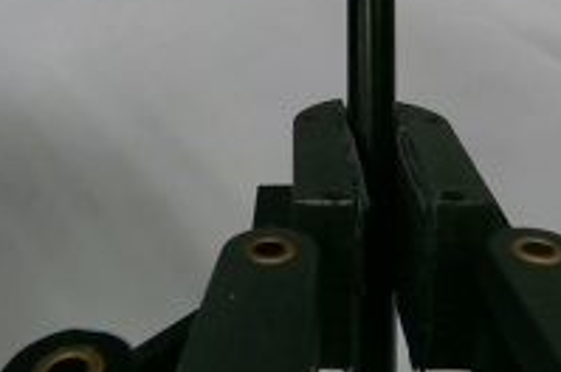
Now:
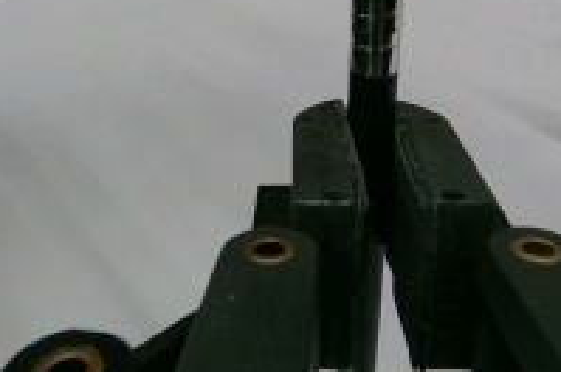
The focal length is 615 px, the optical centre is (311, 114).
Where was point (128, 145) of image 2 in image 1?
[127, 69]
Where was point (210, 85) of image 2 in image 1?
[218, 10]
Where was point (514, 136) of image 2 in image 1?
[552, 79]
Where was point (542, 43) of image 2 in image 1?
out of view
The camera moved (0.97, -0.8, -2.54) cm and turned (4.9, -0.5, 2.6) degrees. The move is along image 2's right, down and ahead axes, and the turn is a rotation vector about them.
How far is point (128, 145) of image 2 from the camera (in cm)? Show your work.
Same point in image 1: (127, 69)
Lens distortion: small
Without the rotation = (127, 69) rotated by (-4.9, 0.5, -2.6) degrees = (133, 130)
Shift in y = 130 - 145 = -15 px
Pixels from centre = 130 - 114 = 16 px
Depth = (focal length * move down - pixels from centre * move ahead) / shift = (615 * (-0.8) - 16 * (-2.54)) / (-15) = (-492 - (-40.64)) / (-15) = -451.36 / (-15) = 30.1 cm
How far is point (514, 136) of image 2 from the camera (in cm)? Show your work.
Same point in image 1: (552, 79)
Lens distortion: small
Without the rotation = (552, 79) rotated by (-4.9, 0.5, -2.6) degrees = (557, 121)
Shift in x = 557 - 514 = 43 px
Pixels from centre = 557 - 311 = 246 px
Depth = (focal length * move right - pixels from centre * move ahead) / shift = (615 * 0.97 - 246 * (-2.54)) / 43 = (596.55 - (-624.84)) / 43 = 1221.39 / 43 = 28.4 cm
